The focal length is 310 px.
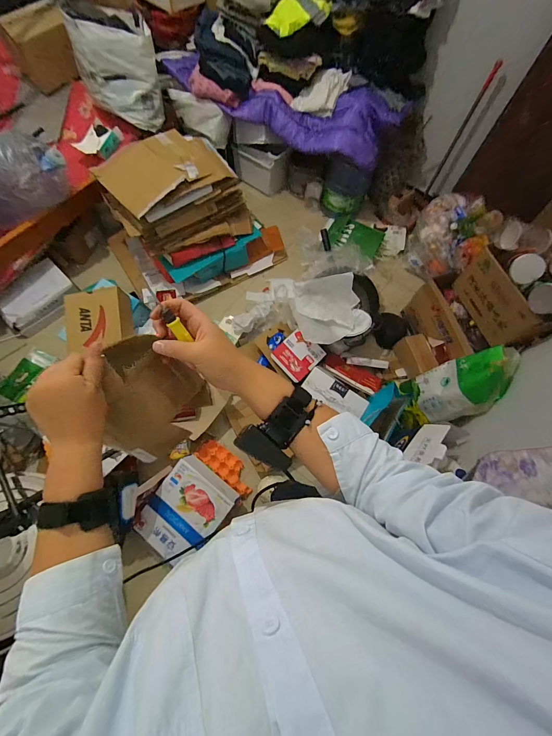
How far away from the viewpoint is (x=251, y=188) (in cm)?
176.5

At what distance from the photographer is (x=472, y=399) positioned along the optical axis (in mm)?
1068

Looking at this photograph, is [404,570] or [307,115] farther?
[307,115]

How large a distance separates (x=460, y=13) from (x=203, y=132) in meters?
1.317

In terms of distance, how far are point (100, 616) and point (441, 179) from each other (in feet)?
6.730

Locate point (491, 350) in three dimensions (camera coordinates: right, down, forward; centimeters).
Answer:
(73.7, -6.1, 106.0)

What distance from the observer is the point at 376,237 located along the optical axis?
161.1 centimetres

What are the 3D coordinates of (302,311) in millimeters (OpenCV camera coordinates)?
(114, -248, 1352)

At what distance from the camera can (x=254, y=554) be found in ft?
0.823

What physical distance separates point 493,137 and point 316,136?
30.26 inches

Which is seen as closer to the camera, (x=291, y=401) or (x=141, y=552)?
(x=291, y=401)

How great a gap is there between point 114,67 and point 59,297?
93.3 cm

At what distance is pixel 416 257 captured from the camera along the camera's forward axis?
158.1 centimetres

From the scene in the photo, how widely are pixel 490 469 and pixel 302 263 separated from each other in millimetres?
1224

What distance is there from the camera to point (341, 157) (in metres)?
1.505

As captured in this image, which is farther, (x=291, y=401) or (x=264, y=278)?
(x=264, y=278)

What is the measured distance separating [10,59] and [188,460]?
7.070 feet

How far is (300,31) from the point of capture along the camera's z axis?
121.3 centimetres

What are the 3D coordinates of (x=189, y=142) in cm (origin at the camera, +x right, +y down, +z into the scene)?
(-35.5, -92.3, 127.2)

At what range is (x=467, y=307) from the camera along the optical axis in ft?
4.067

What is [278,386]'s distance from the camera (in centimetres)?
37.4

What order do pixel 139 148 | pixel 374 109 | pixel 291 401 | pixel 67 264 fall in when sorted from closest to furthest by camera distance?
pixel 291 401, pixel 139 148, pixel 374 109, pixel 67 264

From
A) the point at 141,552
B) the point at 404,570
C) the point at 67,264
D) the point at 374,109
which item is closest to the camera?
the point at 404,570
